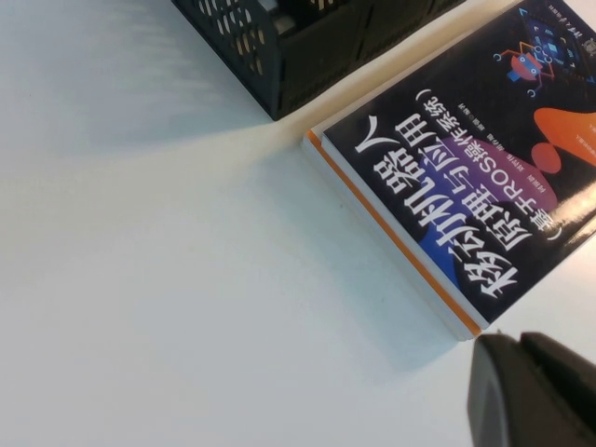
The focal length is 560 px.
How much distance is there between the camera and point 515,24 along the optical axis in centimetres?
45.3

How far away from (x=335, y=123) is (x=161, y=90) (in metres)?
0.152

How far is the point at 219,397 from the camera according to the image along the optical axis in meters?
0.382

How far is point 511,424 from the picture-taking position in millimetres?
79

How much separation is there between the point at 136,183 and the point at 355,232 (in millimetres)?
173

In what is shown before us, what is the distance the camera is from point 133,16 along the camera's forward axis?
495 mm

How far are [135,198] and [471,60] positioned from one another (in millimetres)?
281

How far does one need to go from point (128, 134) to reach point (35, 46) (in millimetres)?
121

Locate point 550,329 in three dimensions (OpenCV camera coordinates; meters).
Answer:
(0.186, 0.071, 0.411)

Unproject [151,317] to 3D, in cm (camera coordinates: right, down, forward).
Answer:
(-10.1, 6.1, 39.9)

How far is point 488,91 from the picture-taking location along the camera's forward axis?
0.431m

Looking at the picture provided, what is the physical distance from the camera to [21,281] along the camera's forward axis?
0.406 metres

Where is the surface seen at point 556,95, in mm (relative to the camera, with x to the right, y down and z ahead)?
(200, -103, 433)

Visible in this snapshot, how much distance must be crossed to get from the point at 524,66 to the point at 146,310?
0.341 meters

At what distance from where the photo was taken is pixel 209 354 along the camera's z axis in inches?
15.41

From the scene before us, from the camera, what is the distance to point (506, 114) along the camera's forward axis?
0.425 metres

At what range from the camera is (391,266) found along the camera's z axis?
0.421 metres

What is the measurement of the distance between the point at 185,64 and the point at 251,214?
0.148m
